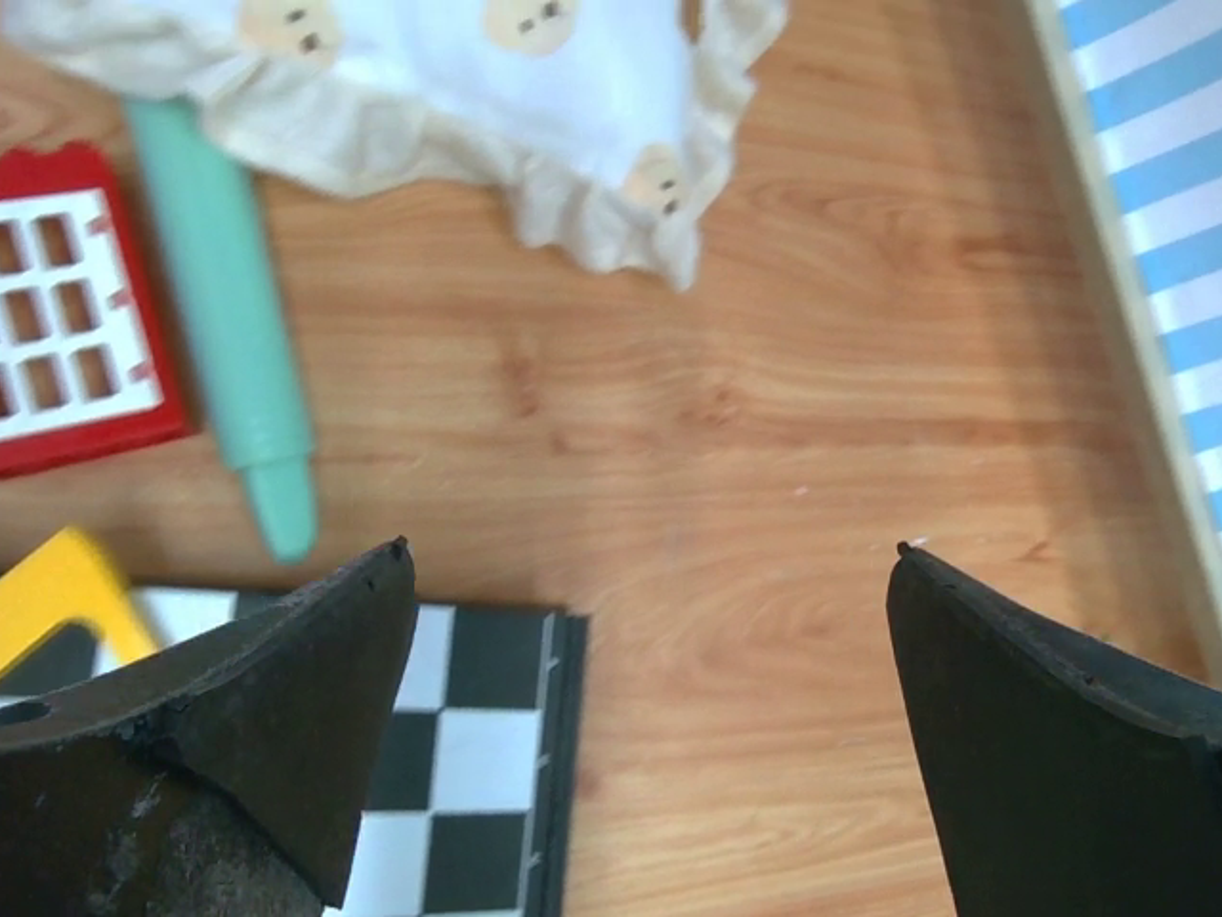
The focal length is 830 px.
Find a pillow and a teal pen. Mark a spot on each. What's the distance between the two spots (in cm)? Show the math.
Pillow: at (556, 100), depth ≈ 30.3 cm
Teal pen: at (201, 191), depth ≈ 27.6 cm
Difference across the image ≈ 12.4 cm
Depth difference = 30.3 - 27.6 = 2.7 cm
Straight-line distance = √(difference across the image² + depth difference²) = √(12.4² + 2.7²) = 12.7 cm
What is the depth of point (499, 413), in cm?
33.9
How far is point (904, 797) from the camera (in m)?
0.40
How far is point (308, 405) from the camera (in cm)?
31.4
